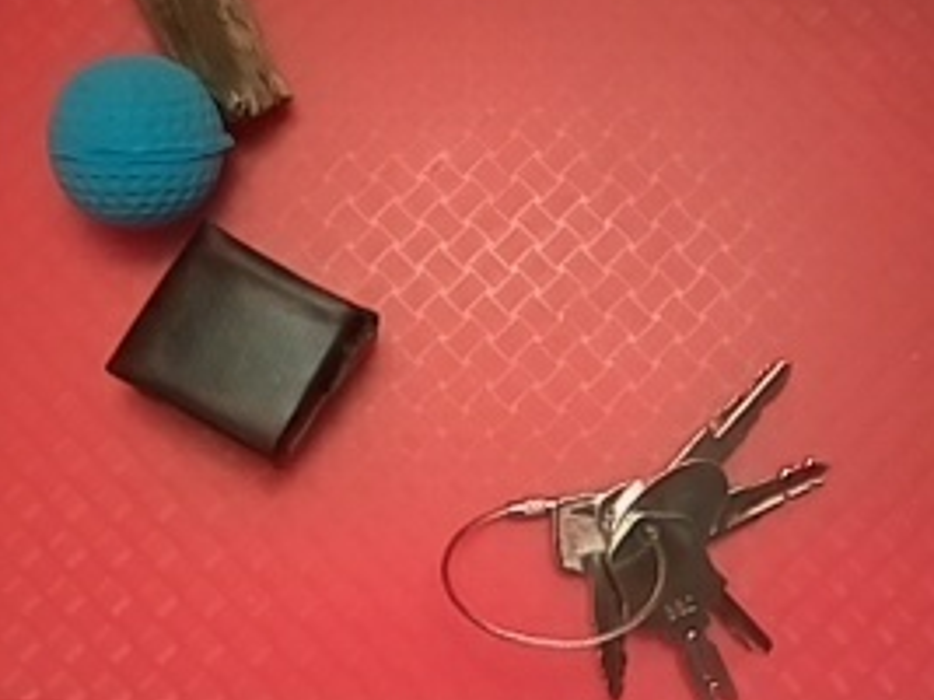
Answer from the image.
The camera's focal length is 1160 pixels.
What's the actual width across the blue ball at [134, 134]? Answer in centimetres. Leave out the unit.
3.9

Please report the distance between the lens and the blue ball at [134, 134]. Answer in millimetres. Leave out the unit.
264

